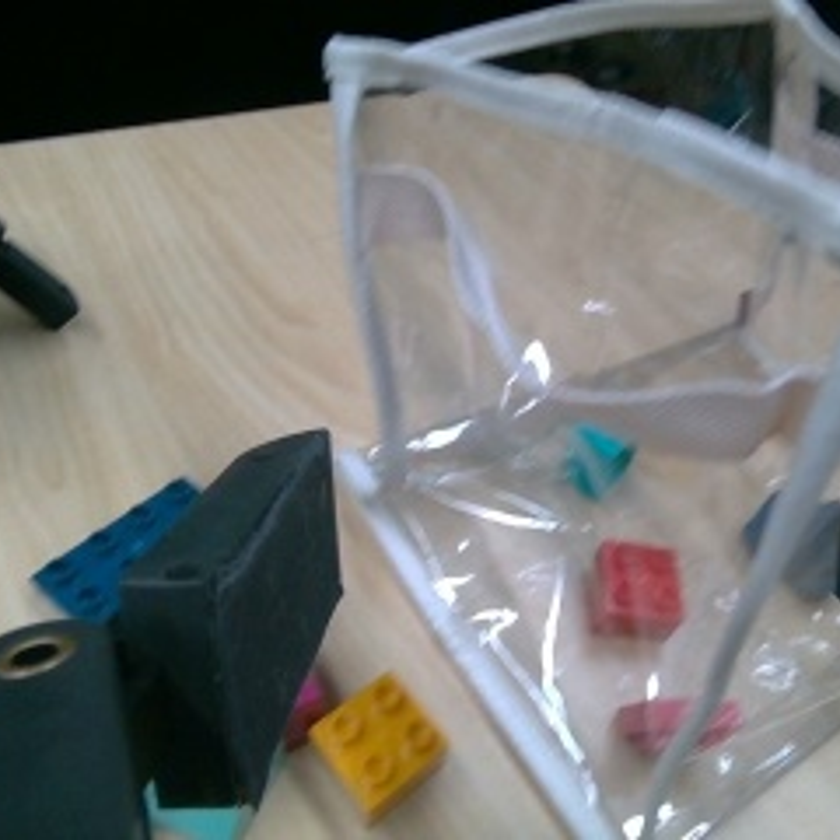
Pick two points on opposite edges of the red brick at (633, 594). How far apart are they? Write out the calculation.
Actual size ~ 3.6 cm
Endpoints: (633, 544), (633, 638)
Size in the image = 638 - 544 = 94 px
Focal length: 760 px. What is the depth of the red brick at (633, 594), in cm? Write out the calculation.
Distance = focal length * actual size / size in the image = 760 * 3.6 / 94 = 29.1 cm
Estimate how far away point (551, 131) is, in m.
0.197
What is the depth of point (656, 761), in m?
0.264
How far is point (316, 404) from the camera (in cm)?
35.0
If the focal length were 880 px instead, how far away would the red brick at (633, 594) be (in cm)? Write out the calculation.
Distance = focal length * actual size / size in the image = 880 * 3.6 / 94 = 33.7 cm
